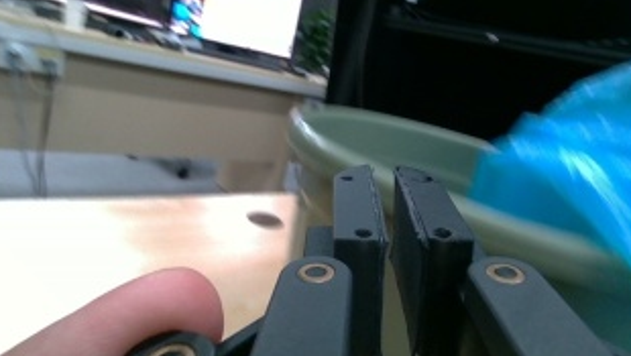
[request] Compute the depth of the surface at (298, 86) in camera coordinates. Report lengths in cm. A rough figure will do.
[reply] 206cm
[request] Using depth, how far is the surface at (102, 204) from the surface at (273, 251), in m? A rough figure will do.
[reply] 0.21m
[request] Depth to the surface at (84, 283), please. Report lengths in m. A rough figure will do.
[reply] 0.38m
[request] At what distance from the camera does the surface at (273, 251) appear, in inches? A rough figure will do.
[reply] 21in
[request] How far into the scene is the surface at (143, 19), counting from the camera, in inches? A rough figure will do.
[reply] 80in
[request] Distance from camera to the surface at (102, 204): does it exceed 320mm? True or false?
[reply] true
